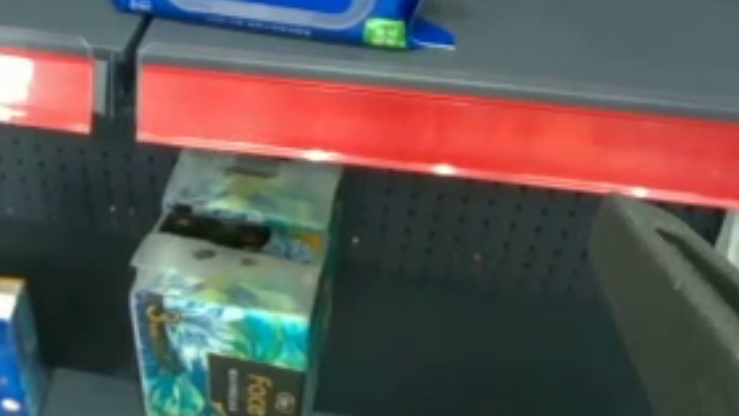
Measured from the camera, the point at (251, 319) is 59.7 cm away.
From where the picture was taken, the point at (67, 390) is about 73.5 cm away.
The distance between the lens and the point at (106, 93) is 43.6 cm.
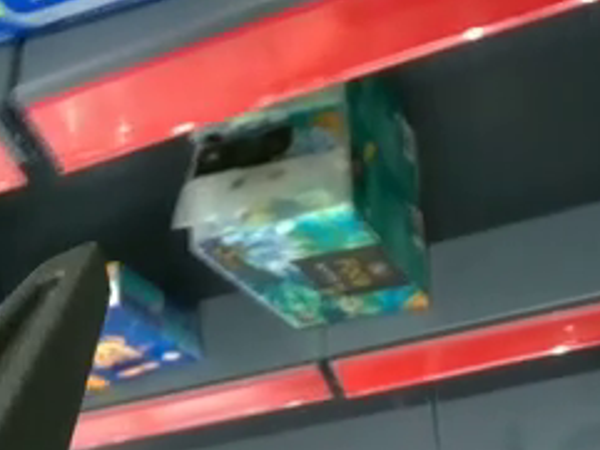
Measured from the camera, the point at (75, 140) is 43.5 cm away.
From where the picture was taken, the point at (521, 16) is about 36.6 cm away.
The distance between the lens and the point at (150, 78) is 40.9 cm.
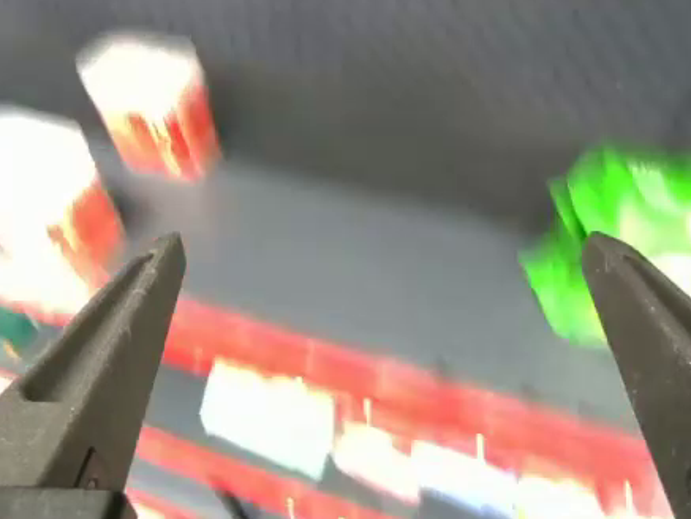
Measured from the camera, the point at (79, 26) is 62.3 cm away.
From where the picture was taken, the point at (353, 149) is about 46.4 cm away.
The distance between the lens and the point at (196, 386) is 76.8 cm.
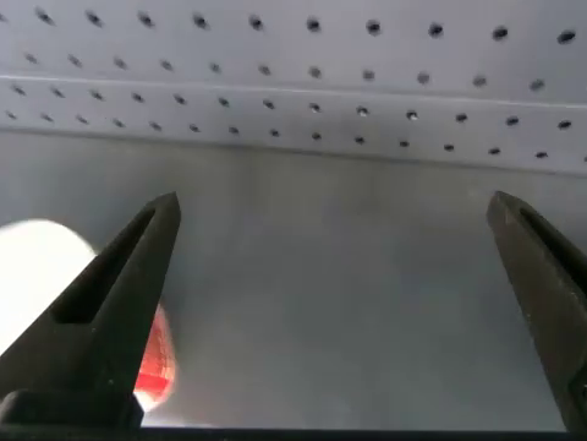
Measured from the camera, the point at (498, 273) is 21.5 cm away.
From where the picture was taken, the point at (553, 325) is about 9.0 cm away.
The distance between the lens and the point at (477, 143) is 22.6 cm.
